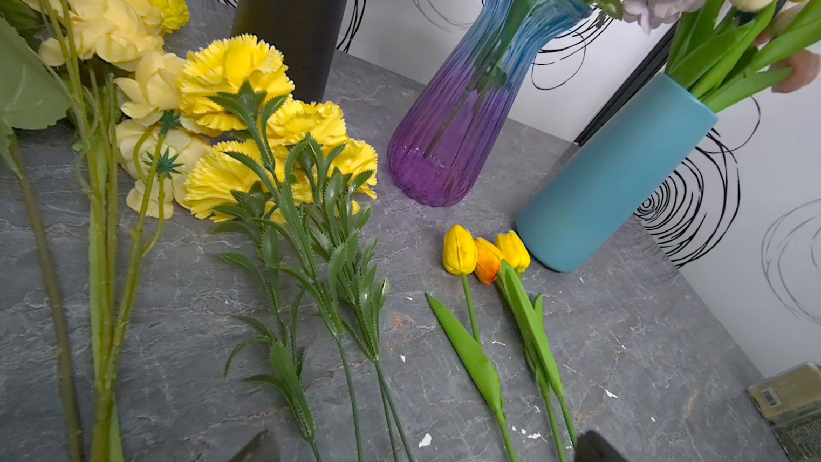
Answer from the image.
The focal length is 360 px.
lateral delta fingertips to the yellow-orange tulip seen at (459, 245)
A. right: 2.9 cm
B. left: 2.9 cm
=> A. right: 2.9 cm
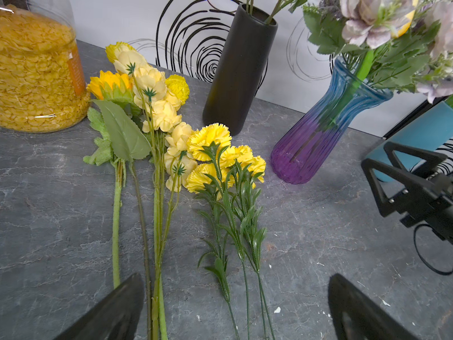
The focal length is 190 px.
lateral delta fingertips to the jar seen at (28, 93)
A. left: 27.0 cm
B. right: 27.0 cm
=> A. left: 27.0 cm
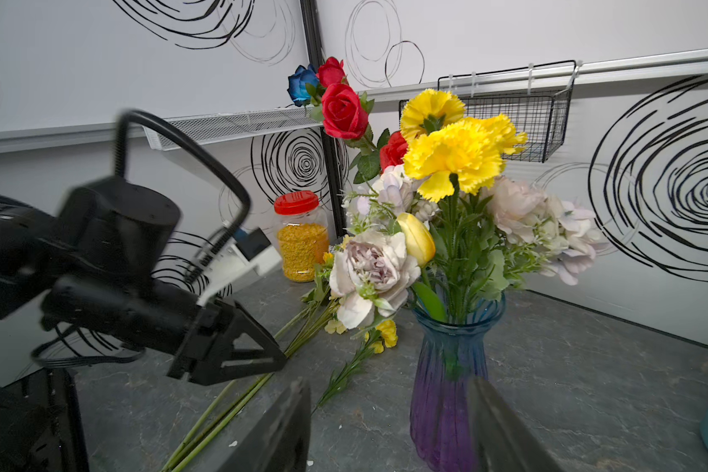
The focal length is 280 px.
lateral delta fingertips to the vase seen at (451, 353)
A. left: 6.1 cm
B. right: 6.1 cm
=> B. right: 6.1 cm
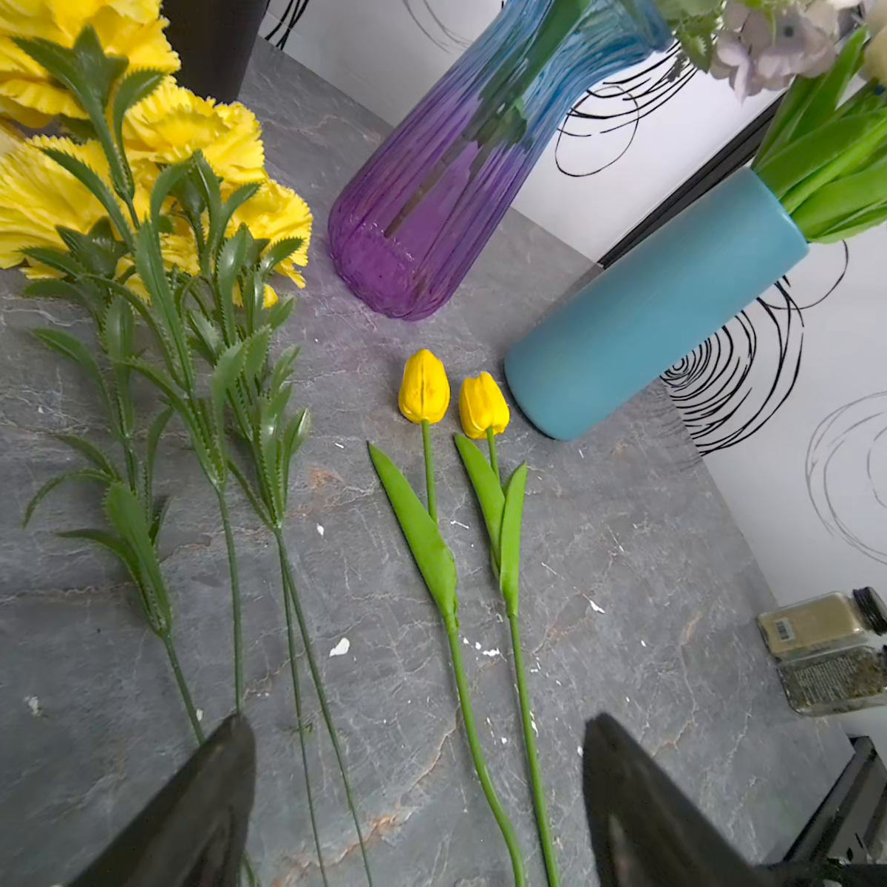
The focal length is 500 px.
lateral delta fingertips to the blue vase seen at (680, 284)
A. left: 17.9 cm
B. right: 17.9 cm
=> B. right: 17.9 cm
